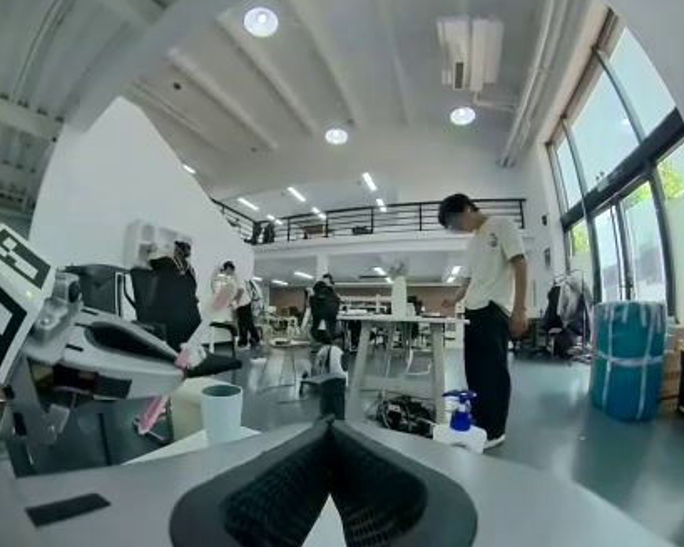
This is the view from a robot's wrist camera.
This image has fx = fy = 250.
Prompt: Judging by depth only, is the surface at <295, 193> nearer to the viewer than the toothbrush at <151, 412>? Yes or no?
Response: no

